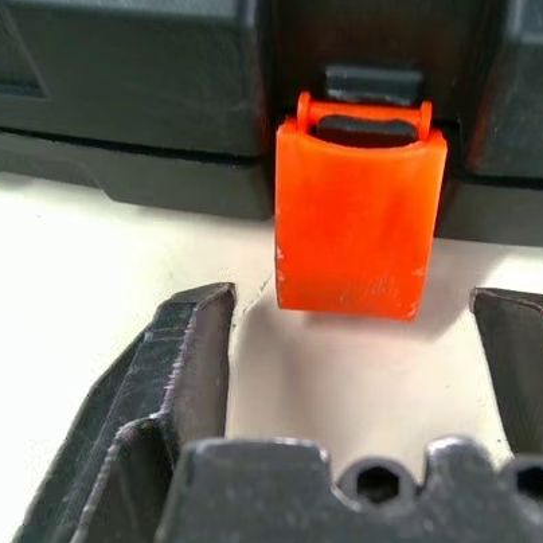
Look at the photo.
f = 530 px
the orange latch width estimate (centimeters)	2.6
length of the orange latch (centimeters)	3.8
